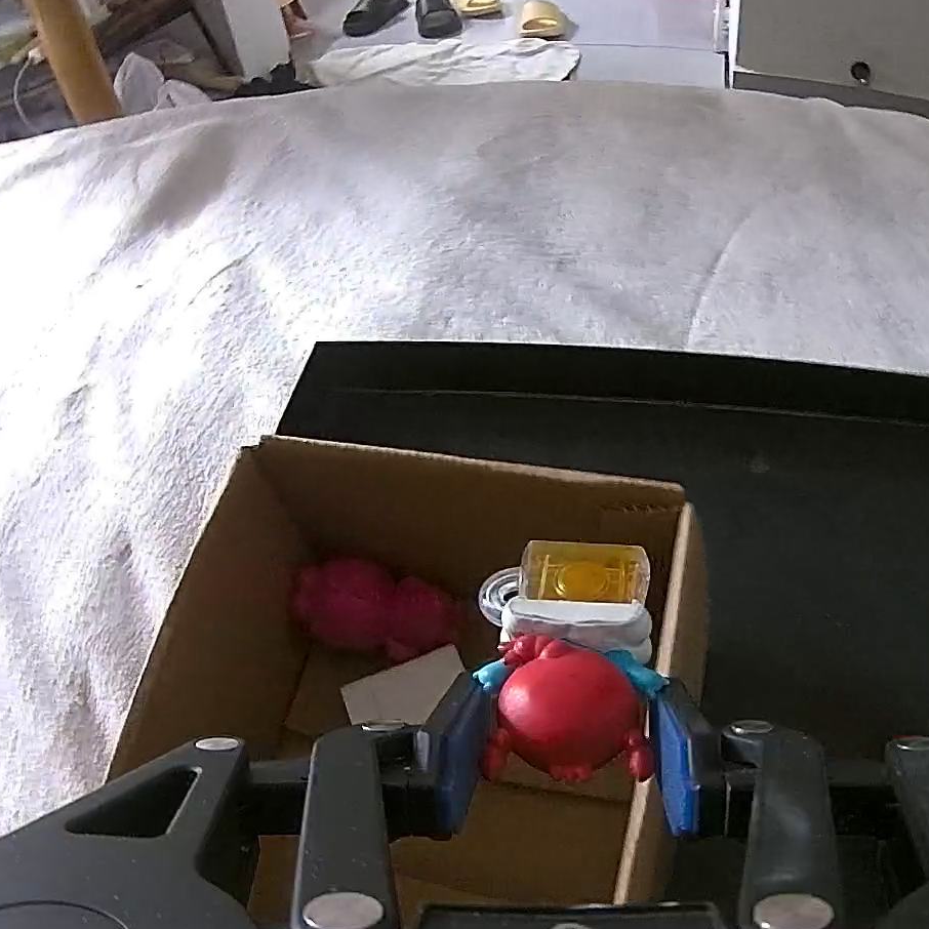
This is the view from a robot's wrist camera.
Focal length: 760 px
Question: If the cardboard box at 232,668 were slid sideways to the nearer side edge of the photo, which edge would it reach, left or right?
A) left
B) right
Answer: A

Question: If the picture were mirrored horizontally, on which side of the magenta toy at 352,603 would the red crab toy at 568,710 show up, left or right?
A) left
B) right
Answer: A

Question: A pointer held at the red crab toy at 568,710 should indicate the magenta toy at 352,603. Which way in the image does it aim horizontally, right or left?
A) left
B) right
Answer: A

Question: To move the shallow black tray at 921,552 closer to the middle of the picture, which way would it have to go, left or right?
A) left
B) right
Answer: A

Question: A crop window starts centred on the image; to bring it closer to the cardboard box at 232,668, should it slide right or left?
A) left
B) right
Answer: A

